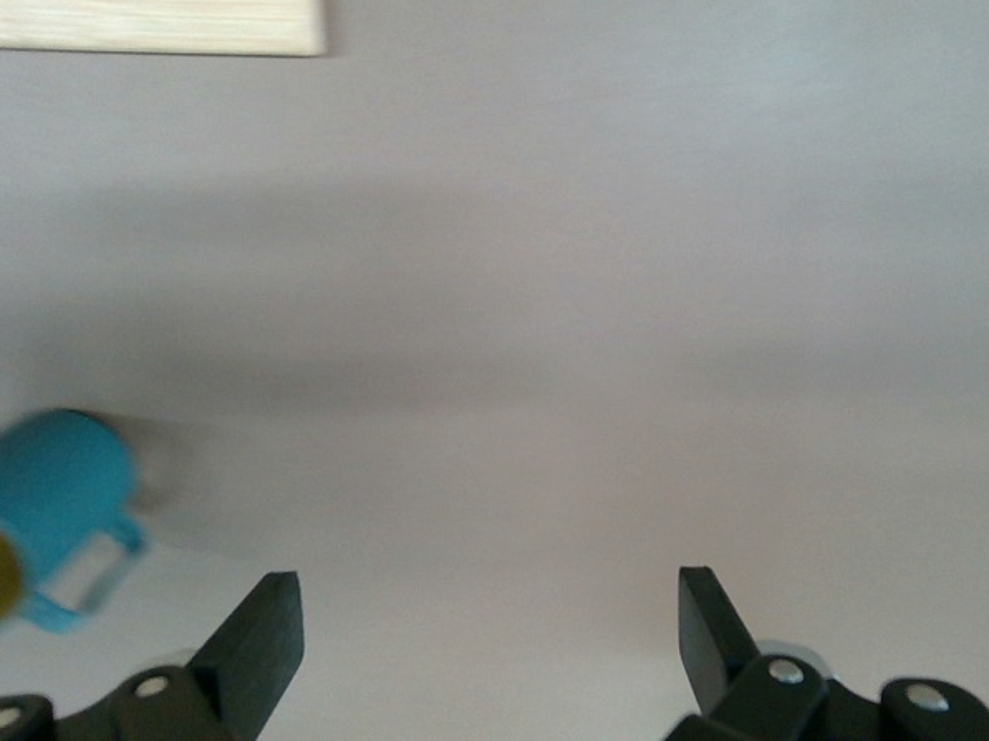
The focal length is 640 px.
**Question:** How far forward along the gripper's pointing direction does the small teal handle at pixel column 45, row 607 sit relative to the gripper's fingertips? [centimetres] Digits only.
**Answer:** 16.2

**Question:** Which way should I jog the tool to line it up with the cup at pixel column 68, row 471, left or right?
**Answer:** left

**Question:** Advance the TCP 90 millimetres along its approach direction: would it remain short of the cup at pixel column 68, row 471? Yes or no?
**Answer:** Yes

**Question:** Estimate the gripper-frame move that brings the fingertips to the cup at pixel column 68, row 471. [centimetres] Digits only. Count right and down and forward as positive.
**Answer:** [-23.4, 2.7, 17.3]

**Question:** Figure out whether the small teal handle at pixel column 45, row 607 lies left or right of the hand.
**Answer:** left

